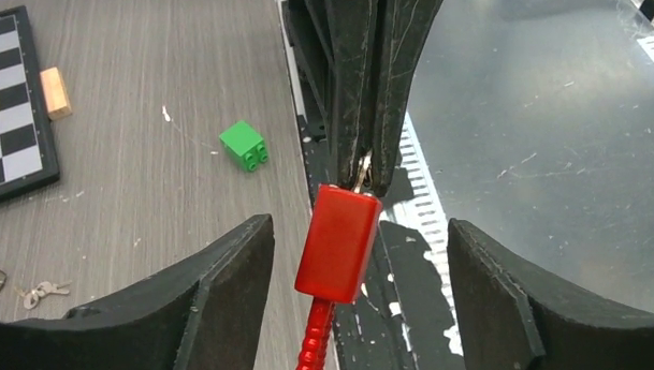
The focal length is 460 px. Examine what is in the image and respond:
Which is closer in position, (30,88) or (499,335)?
(499,335)

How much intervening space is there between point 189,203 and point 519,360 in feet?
1.507

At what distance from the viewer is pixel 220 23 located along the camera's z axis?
653 millimetres

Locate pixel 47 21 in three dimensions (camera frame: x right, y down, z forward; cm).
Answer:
(-39.1, -23.1, 67.5)

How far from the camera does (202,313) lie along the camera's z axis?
0.086 m

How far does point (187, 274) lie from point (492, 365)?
6.4 cm

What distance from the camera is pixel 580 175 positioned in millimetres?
480

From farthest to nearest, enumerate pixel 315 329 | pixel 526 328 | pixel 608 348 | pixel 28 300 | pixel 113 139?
pixel 113 139
pixel 28 300
pixel 315 329
pixel 526 328
pixel 608 348

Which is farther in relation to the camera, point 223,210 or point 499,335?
point 223,210

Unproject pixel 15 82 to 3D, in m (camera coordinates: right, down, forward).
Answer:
(-0.374, -0.125, 0.584)

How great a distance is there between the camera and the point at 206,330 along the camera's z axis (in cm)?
8.9

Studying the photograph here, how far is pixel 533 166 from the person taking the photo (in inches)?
19.28

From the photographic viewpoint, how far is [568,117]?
0.521 m

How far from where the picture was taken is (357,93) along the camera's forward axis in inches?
5.38

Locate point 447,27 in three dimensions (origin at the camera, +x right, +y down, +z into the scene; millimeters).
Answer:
(165, -217, 617)

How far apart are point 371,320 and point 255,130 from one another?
25.5cm

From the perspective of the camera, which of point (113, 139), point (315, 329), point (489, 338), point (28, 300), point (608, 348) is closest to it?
point (608, 348)

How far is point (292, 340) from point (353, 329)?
0.179ft

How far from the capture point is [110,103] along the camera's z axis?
1.915ft

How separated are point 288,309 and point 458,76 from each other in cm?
34.7

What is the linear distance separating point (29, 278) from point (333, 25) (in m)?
0.462

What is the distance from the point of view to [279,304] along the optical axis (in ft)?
1.428

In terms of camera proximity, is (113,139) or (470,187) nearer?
(470,187)
